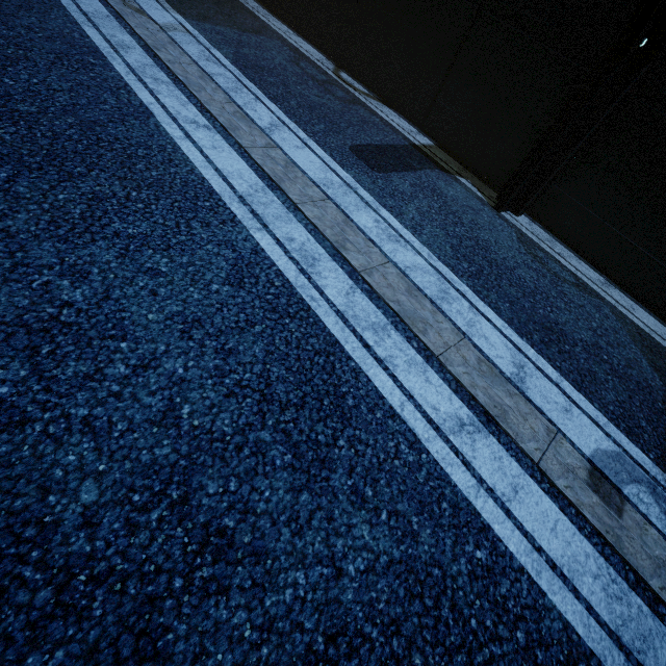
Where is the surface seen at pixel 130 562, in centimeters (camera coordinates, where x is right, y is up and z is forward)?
(-102, -116, 168)

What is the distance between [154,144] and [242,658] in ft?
15.5

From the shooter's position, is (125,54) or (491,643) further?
(125,54)

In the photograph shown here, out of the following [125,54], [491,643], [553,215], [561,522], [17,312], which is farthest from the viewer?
[553,215]

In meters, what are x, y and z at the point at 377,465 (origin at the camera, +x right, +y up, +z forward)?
(0.32, -0.97, 2.44)

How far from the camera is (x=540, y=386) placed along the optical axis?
11.9ft

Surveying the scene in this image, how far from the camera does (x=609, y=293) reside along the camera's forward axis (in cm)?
575

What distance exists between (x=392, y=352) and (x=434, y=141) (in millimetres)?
6647

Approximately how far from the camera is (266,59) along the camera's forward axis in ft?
23.3

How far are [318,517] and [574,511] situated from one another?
7.44ft

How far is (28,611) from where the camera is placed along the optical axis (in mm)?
1476

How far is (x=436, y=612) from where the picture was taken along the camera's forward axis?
6.57 ft

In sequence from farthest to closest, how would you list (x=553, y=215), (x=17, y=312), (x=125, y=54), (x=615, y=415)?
(x=553, y=215), (x=125, y=54), (x=615, y=415), (x=17, y=312)

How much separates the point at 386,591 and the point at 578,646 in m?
1.37

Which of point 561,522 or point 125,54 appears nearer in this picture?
point 561,522

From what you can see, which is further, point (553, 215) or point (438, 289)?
point (553, 215)

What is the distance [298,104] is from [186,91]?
6.61ft

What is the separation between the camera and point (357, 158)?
5605mm

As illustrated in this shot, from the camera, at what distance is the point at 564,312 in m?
4.80

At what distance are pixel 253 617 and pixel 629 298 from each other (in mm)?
7386

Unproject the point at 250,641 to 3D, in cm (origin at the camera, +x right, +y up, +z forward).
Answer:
(-41, -153, 166)

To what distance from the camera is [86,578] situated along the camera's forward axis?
1.60 meters

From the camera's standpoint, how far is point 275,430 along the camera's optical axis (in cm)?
234
